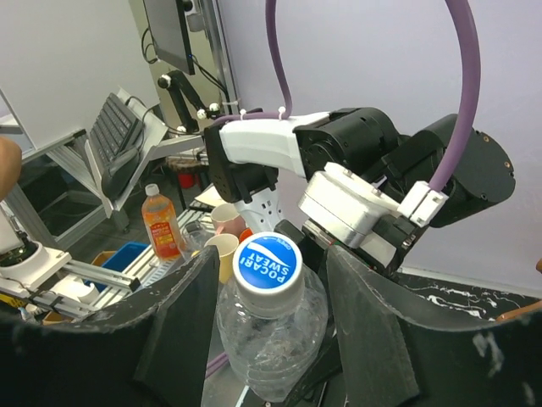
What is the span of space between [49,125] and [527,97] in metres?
2.26

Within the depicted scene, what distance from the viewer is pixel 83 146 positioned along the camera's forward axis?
6.982 ft

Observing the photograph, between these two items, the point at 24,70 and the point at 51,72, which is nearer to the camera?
the point at 24,70

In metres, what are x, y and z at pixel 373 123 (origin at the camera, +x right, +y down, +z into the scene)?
(0.087, -0.073, 0.291)

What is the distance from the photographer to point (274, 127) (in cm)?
36.4

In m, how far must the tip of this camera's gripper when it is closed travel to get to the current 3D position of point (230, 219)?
0.68

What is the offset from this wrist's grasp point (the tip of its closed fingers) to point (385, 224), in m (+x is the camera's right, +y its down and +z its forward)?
(0.058, -0.011, 0.019)

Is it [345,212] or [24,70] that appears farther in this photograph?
[24,70]

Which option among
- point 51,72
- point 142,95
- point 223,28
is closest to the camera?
point 223,28

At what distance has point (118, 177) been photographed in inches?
22.73

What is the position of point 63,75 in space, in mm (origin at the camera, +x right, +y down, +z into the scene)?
(-1261, -790, 1964)

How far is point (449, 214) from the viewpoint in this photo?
0.746ft

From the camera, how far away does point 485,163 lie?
0.717 ft

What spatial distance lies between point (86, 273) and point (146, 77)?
80.38 inches

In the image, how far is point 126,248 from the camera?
4.948ft

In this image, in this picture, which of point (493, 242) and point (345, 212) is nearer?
point (345, 212)

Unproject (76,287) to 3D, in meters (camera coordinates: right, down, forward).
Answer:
(-0.511, 0.206, 0.849)

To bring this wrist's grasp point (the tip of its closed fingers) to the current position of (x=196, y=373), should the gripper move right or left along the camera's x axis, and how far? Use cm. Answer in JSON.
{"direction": "left", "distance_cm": 2.3}

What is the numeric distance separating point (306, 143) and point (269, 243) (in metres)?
0.19

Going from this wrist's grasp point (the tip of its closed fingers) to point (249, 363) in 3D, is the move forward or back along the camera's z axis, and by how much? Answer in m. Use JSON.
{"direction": "forward", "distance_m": 0.029}

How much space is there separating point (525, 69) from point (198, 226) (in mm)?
793

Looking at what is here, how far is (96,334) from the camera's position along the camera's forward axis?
48 millimetres

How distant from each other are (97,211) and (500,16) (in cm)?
244.2

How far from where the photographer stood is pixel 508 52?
0.51m

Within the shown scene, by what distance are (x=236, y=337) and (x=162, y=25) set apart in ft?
2.16

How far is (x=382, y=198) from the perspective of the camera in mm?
180

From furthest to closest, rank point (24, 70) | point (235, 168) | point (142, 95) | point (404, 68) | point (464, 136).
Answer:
point (142, 95) → point (24, 70) → point (404, 68) → point (235, 168) → point (464, 136)
